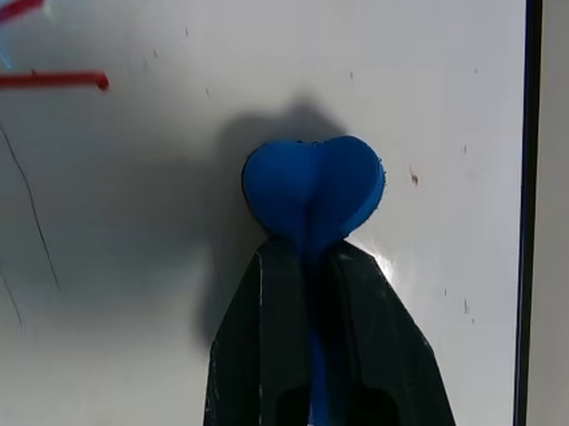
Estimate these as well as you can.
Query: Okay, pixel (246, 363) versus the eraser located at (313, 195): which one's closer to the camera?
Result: pixel (246, 363)
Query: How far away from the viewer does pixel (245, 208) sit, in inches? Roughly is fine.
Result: 5
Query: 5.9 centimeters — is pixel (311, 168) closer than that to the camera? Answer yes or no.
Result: No.
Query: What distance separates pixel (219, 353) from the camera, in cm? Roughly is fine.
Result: 9
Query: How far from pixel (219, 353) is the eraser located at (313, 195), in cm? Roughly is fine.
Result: 5
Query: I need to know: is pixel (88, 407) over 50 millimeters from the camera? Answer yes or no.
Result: Yes.
